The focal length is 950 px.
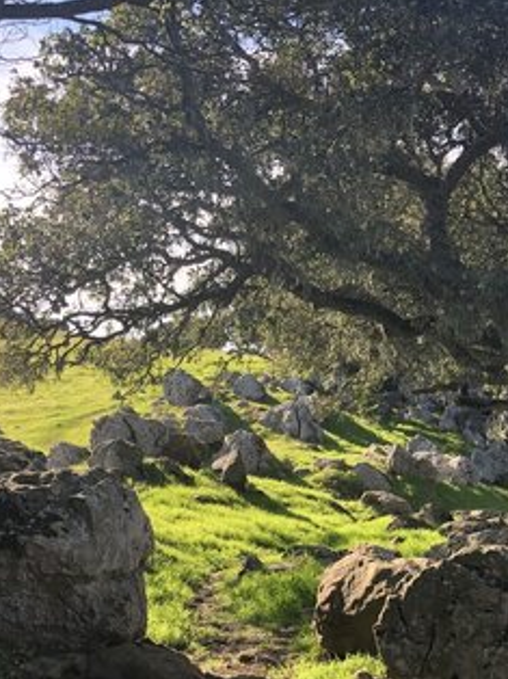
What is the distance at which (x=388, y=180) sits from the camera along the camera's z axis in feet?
72.0

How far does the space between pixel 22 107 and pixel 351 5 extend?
7895mm

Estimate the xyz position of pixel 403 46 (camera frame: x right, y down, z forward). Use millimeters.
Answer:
(2645, -5167, 17061)

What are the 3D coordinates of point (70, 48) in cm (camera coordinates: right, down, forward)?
(-345, -544, 1822)

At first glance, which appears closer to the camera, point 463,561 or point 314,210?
point 463,561

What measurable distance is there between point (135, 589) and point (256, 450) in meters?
21.3

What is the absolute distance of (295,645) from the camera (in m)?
14.7

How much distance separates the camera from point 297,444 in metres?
42.7

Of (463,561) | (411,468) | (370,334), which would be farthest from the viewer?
(411,468)

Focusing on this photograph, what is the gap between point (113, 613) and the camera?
1273 cm

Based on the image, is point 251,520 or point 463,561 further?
point 251,520

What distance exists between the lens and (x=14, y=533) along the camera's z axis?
12.8 m

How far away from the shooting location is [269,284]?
2212 cm

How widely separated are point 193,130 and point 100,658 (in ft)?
28.9

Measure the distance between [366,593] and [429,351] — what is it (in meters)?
12.7

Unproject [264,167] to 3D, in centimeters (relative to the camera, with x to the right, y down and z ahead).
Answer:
(19, -291, 1629)

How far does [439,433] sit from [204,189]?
41693mm

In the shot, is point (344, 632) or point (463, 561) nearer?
point (463, 561)

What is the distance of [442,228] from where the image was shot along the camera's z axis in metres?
22.0

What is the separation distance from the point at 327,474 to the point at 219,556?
45.7 ft

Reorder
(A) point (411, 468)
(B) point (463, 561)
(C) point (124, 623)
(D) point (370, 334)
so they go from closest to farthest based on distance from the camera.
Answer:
(B) point (463, 561) → (C) point (124, 623) → (D) point (370, 334) → (A) point (411, 468)

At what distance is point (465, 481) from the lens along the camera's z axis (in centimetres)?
3875

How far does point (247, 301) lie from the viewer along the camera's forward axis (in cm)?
2465
